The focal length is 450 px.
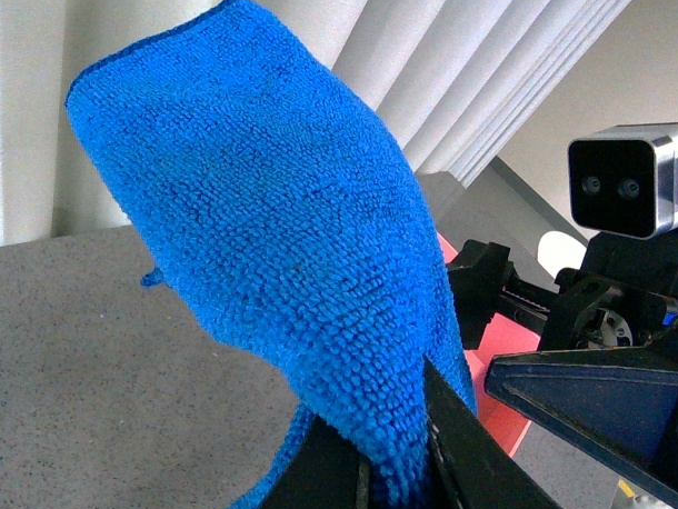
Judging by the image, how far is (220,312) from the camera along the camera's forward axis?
8.4cm

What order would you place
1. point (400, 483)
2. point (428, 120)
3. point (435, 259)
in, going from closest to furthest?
point (400, 483), point (435, 259), point (428, 120)

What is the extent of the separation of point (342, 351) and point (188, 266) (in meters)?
0.04

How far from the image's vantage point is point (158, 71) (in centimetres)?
13.4

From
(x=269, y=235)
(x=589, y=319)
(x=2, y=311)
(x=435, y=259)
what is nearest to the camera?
(x=269, y=235)

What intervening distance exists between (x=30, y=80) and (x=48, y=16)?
5.5 cm

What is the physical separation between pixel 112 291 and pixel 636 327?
487mm

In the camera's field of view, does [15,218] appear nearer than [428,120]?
Yes

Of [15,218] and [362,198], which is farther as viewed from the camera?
[15,218]

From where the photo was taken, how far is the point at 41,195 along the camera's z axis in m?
0.45

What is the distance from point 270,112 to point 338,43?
45.2cm

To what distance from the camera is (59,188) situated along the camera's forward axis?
488 mm

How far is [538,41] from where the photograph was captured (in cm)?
85.2

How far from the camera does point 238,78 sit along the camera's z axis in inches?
5.50

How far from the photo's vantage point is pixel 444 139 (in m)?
1.04

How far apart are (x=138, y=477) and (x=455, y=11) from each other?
0.71 metres

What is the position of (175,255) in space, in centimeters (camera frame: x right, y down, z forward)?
(-3.5, 0.0, 9.5)

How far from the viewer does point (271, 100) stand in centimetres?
13.6

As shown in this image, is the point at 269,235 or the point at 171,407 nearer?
the point at 269,235

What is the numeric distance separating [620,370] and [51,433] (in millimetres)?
421

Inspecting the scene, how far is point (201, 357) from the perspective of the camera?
48.6 centimetres

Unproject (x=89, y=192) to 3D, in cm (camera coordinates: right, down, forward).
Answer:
(-29.2, -7.2, 51.6)

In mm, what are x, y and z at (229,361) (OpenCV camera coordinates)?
(-124, 122, 499)
